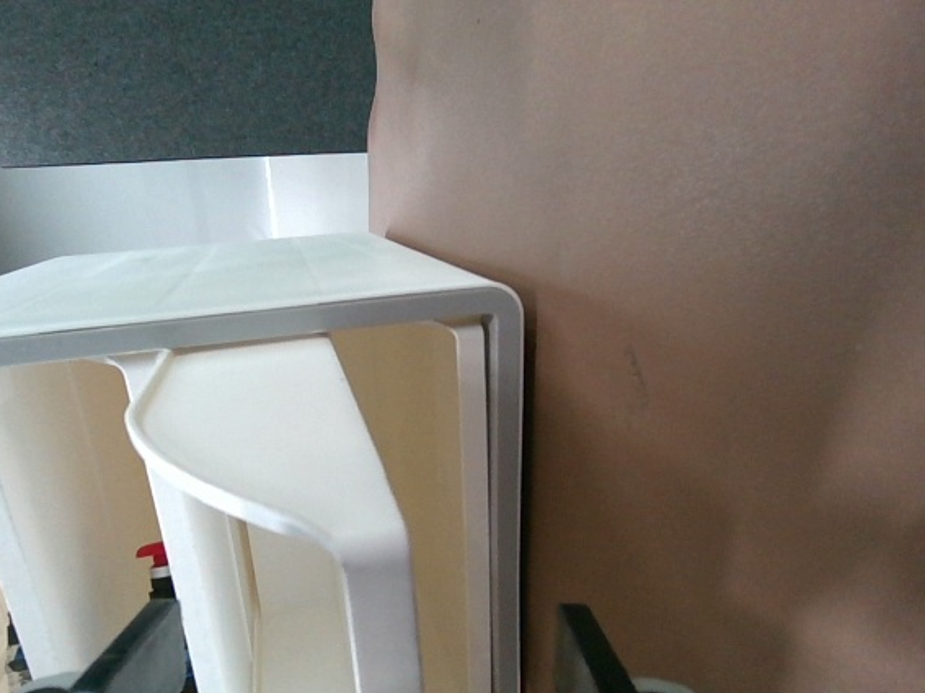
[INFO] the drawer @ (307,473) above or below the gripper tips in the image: above
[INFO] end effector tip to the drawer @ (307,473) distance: 0.050 metres
